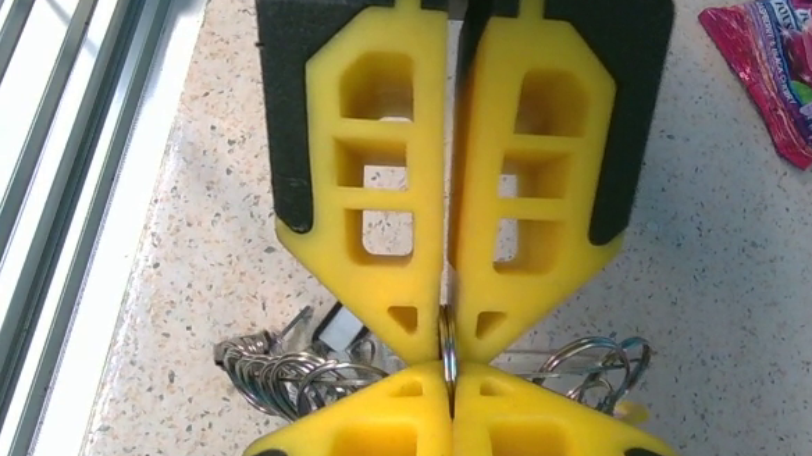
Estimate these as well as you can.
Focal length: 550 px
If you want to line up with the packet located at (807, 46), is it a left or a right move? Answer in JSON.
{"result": "right"}
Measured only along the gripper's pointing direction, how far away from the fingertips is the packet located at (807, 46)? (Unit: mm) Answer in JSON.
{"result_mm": 303}
